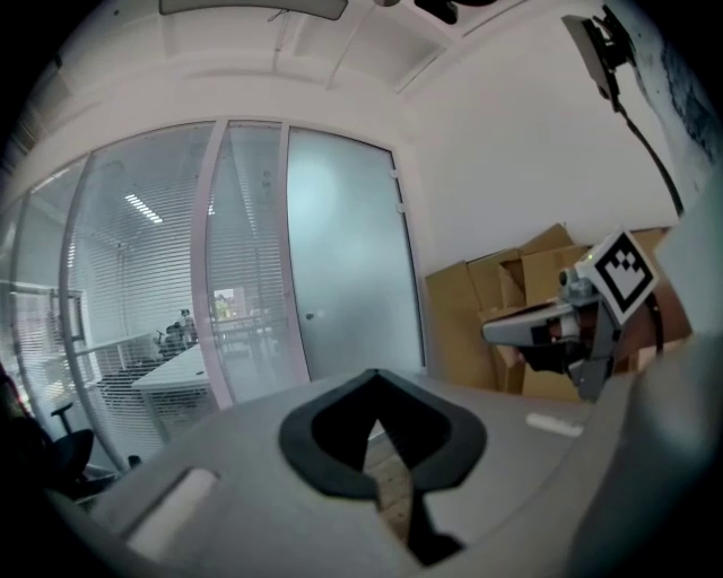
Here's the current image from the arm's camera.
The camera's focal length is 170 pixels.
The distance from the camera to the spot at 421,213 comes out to 1.302 metres.
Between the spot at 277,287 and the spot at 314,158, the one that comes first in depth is the spot at 277,287.
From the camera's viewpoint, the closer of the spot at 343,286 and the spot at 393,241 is the spot at 343,286.
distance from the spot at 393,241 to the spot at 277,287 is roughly 0.809 metres
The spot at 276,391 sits 0.712 metres from the camera.
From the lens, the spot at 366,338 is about 1.005 metres away.
